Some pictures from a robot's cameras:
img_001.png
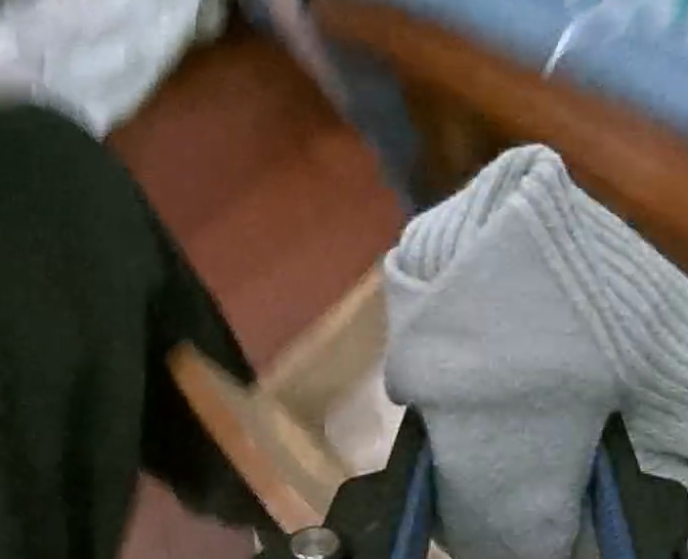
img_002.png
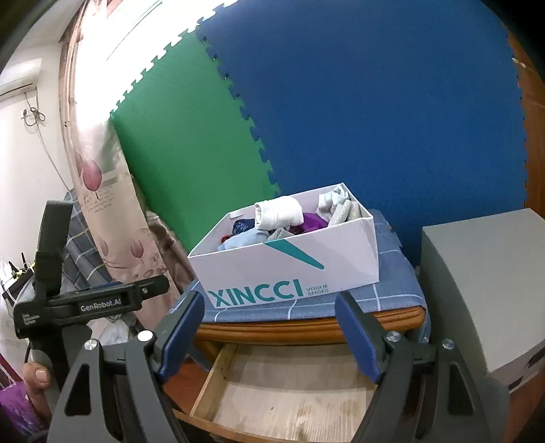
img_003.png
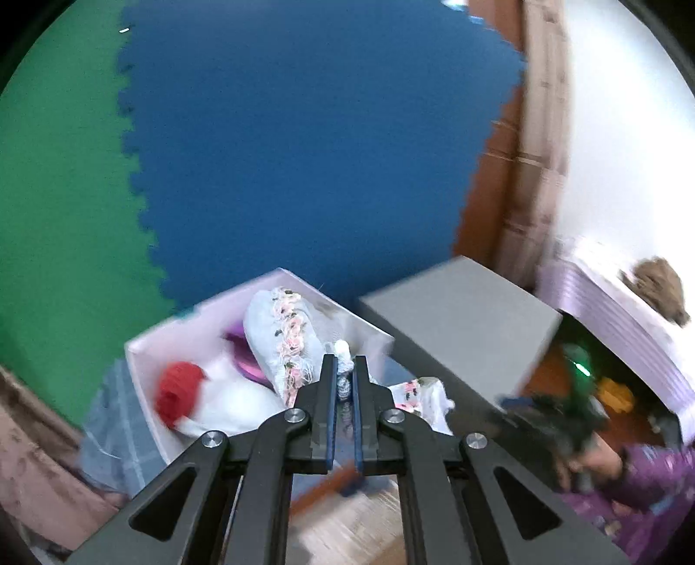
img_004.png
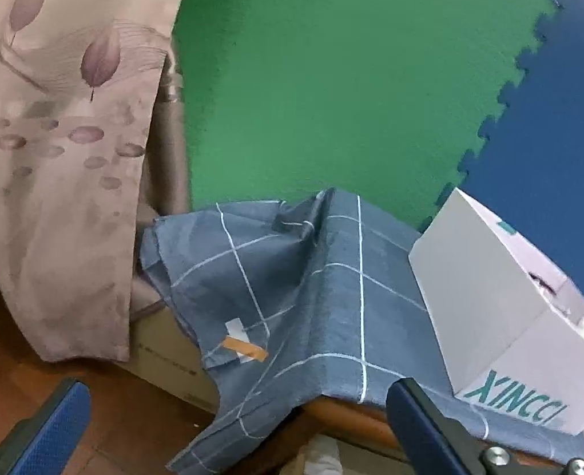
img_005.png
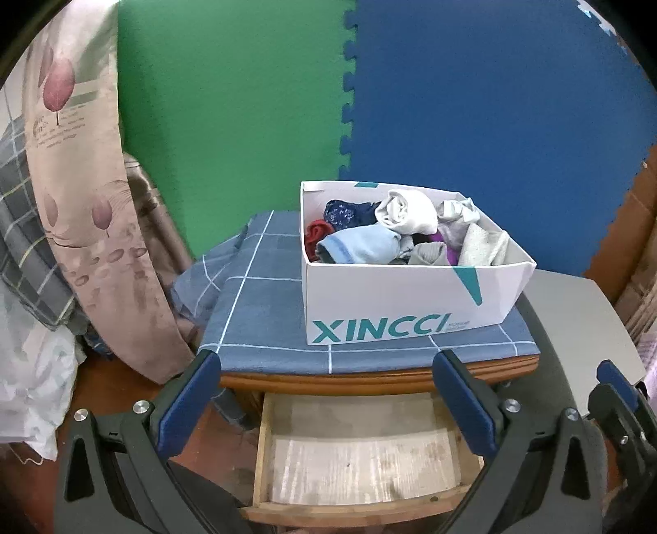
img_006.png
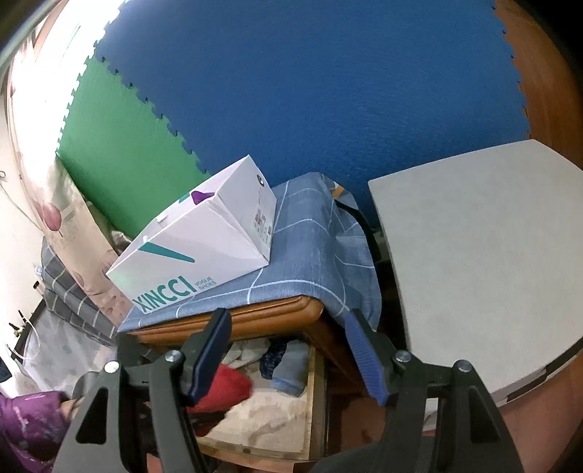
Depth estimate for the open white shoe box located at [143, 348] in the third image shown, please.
0.300 m

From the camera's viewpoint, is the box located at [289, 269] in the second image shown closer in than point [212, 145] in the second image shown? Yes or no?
yes

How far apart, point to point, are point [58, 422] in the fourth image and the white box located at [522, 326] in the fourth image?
0.289 m

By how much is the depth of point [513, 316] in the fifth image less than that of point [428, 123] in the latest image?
0.067 m

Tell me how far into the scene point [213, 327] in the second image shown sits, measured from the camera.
0.328 m

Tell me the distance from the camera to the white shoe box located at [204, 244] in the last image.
0.273 m

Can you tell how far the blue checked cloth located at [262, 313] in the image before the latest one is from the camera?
0.318 m

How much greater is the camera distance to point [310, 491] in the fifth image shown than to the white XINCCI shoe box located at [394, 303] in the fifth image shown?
0.059 m

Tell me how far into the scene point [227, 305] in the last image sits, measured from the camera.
0.257 m

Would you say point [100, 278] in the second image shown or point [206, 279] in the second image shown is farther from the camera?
point [100, 278] in the second image shown

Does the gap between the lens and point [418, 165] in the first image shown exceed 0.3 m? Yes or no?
yes

